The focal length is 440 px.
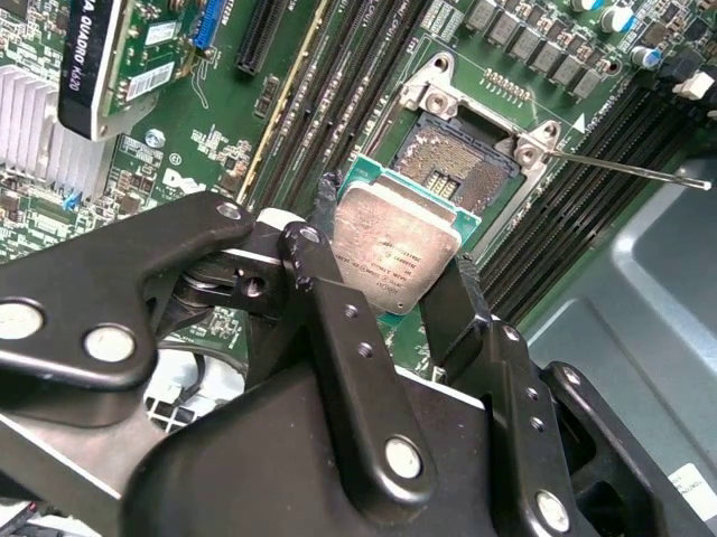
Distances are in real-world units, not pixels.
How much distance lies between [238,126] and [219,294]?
11.0cm

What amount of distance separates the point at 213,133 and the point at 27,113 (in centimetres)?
7.1

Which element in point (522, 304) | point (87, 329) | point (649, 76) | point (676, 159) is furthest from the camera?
point (522, 304)

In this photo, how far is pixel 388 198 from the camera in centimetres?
13.5

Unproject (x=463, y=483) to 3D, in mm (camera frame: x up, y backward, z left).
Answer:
(-36, -73, -17)

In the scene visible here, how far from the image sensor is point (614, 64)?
17.6cm

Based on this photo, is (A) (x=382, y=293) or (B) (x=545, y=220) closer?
(A) (x=382, y=293)

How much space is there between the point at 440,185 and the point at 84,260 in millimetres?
157

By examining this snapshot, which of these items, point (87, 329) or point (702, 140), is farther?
point (702, 140)

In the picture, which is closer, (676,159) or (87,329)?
(87,329)

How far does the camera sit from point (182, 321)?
0.100 meters

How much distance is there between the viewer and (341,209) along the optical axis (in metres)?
0.137

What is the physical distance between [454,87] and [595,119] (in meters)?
0.063

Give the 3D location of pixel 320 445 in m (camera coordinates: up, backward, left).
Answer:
(-0.027, -0.066, 0.005)

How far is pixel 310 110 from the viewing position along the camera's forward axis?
183mm

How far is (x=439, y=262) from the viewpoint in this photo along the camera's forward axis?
0.146m

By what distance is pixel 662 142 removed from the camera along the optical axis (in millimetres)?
192

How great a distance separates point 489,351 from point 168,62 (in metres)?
0.134

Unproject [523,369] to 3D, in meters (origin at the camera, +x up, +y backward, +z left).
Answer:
(-0.025, -0.104, -0.039)

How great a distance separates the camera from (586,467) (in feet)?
0.324

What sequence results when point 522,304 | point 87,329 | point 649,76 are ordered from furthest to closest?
1. point 522,304
2. point 649,76
3. point 87,329

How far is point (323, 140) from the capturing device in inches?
7.45

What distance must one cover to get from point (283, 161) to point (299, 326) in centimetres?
12.1
